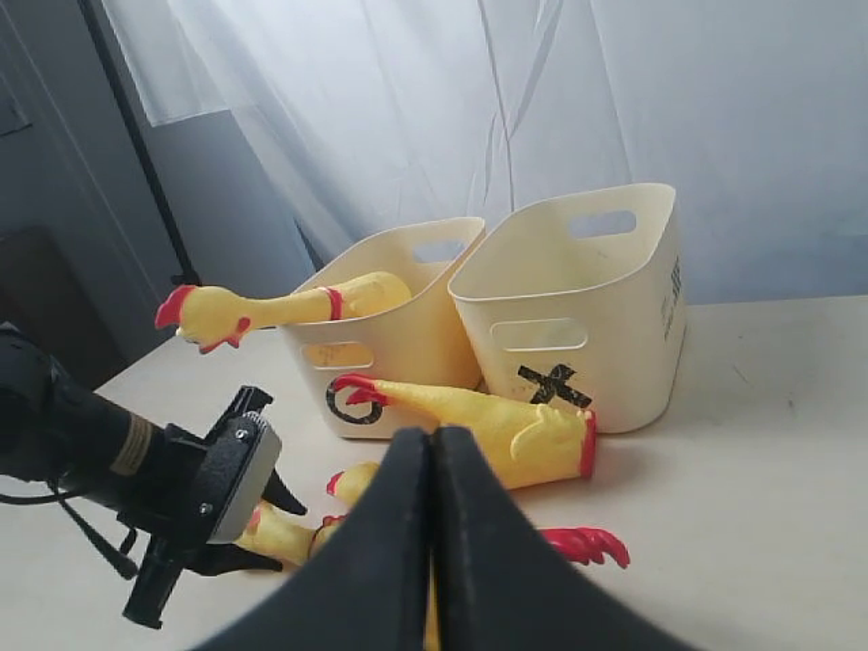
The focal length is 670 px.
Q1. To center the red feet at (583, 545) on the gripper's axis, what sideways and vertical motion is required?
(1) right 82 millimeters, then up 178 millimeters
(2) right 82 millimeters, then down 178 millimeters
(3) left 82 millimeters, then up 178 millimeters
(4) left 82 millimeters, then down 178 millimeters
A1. 2

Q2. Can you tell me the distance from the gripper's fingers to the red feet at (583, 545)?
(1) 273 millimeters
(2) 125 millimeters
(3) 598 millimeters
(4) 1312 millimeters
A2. 1

